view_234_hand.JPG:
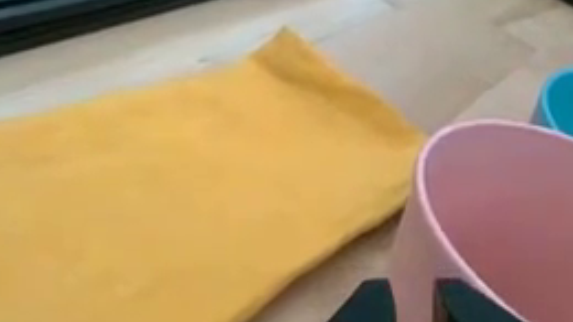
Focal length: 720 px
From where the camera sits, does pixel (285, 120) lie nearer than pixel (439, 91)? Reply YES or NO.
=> YES
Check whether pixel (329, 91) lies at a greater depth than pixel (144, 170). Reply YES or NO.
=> YES
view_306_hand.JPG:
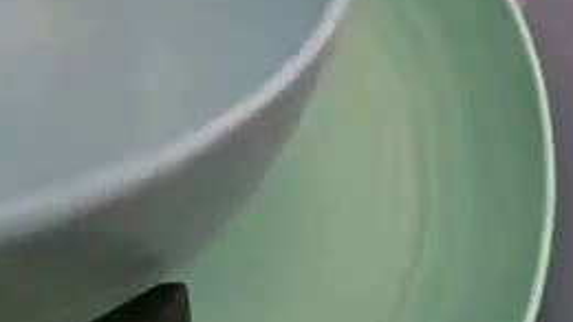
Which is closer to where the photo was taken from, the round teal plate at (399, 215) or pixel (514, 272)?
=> pixel (514, 272)
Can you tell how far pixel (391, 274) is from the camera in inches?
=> 6.7 in
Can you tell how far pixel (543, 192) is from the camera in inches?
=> 6.2 in
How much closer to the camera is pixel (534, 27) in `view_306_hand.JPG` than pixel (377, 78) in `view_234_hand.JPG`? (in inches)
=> 7.3 in
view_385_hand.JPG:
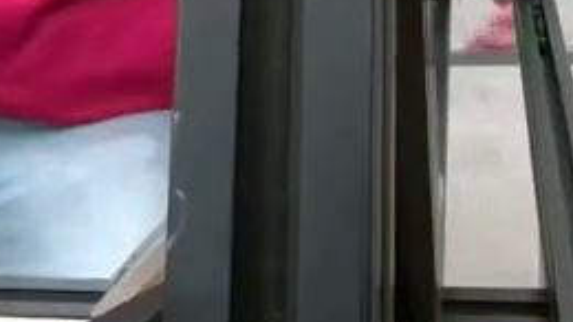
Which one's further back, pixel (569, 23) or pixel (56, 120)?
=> pixel (569, 23)
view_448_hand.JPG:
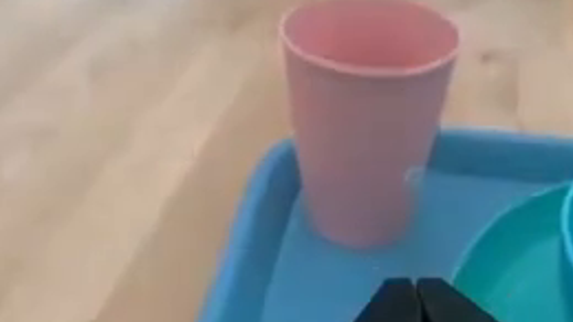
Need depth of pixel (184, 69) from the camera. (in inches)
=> 19.9 in
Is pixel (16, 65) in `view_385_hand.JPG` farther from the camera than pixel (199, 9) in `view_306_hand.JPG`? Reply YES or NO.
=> YES
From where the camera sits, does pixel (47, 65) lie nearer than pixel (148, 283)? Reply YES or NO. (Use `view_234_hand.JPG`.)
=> NO
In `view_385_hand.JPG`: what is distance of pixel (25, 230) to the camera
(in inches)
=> 24.5 in
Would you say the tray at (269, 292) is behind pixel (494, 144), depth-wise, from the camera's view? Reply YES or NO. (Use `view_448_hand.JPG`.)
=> NO
